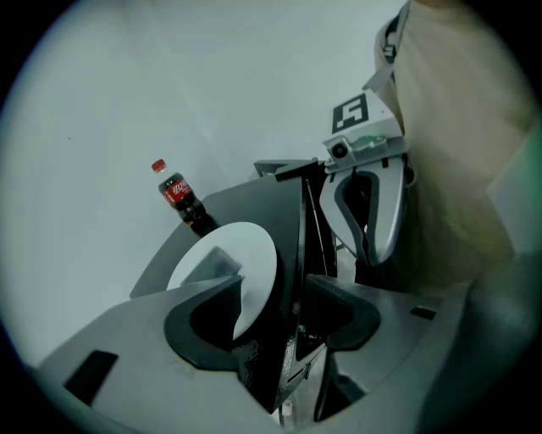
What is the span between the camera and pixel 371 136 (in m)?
0.10

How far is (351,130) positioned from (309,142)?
503 millimetres

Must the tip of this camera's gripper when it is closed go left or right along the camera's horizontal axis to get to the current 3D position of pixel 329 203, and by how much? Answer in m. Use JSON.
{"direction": "right", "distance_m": 0.052}

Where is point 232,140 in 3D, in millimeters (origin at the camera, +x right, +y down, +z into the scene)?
(-188, -343, 515)

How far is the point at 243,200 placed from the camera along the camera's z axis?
0.27 metres

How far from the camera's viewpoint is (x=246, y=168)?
1.956 feet

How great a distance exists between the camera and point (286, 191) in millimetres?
229

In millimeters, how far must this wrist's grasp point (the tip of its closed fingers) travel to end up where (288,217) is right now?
84

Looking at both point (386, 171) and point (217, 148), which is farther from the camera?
point (217, 148)

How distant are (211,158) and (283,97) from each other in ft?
1.40

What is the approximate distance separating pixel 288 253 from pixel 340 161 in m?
0.12

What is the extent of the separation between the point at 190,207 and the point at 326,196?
0.876ft

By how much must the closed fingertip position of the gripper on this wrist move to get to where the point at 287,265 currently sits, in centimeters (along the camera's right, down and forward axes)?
(0.5, -0.4, 1.1)

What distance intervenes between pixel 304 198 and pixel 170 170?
10.88 inches

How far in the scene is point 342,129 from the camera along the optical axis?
12.4cm

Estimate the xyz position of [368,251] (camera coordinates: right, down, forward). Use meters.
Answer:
(0.067, 0.025, 0.077)

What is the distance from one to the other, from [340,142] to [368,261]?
0.12 m

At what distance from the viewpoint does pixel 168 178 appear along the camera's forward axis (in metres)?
0.21

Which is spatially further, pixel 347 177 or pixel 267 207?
pixel 267 207

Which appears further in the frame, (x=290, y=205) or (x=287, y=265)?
(x=290, y=205)

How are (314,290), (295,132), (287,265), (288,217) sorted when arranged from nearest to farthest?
(314,290) < (287,265) < (288,217) < (295,132)

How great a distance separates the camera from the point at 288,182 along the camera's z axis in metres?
0.26

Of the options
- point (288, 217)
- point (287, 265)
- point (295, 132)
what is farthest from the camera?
point (295, 132)

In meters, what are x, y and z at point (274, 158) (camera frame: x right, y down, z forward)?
(0.004, -0.271, 0.578)

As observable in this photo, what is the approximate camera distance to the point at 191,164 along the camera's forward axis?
0.46 meters

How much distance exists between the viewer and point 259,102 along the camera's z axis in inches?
17.15

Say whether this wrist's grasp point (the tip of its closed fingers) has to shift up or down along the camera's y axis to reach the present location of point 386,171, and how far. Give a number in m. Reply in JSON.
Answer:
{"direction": "up", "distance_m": 0.096}
